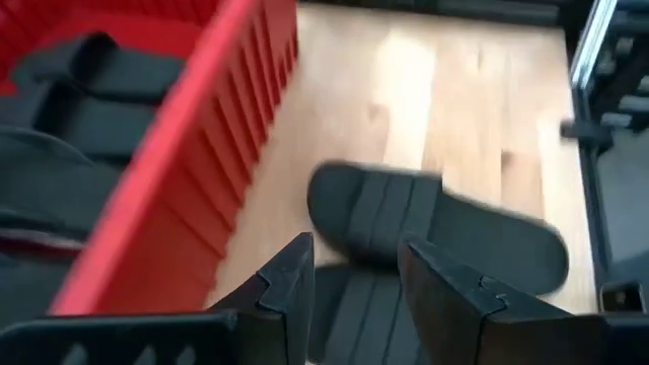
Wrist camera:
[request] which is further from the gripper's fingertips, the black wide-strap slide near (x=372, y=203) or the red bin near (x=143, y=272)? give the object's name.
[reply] the black wide-strap slide
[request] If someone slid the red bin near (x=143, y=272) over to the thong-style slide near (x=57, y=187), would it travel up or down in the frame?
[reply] up
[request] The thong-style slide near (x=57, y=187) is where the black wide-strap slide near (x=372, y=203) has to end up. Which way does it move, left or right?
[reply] left
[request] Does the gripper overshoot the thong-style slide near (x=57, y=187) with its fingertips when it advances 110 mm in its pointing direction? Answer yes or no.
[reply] no
